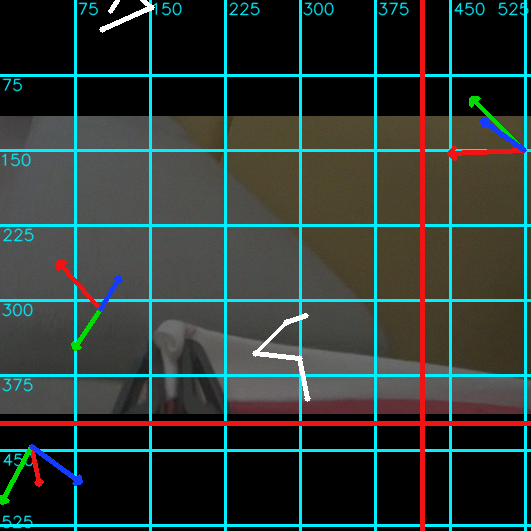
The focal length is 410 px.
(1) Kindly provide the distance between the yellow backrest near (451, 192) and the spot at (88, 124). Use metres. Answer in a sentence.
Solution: In the real scene, the yellow backrest near (451, 192) and the spot at (88, 124) are separated by 0.855 m, point to point.
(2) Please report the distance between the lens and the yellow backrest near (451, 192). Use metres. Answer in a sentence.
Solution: The scene depth at the yellow backrest near (451, 192) is 0.660 m.
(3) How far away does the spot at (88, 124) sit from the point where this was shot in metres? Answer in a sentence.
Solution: From the look of it, the spot at (88, 124) is 1.038 m from the camera.
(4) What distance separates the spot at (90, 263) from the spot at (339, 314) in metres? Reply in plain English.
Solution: Straight-line distance, the spot at (90, 263) to the spot at (339, 314): 0.343 m.
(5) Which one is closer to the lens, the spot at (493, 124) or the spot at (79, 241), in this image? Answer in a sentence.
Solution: Of the spot at (79, 241) and the spot at (493, 124), the one nearer the lens is the spot at (79, 241).
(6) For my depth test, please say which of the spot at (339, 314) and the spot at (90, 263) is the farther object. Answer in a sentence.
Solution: As for the spot at (339, 314) and the spot at (90, 263), the farther away is the spot at (339, 314).
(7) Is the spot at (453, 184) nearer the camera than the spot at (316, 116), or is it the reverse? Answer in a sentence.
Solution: Of the spot at (453, 184) and the spot at (316, 116), the one in front from the camera's view is the spot at (453, 184).
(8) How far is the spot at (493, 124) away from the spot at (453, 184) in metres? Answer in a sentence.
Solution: The actual distance between the spot at (493, 124) and the spot at (453, 184) is close to 0.091 m.
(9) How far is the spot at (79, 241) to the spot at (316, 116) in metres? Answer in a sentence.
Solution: From the spot at (79, 241) to the spot at (316, 116) it is 0.695 m.
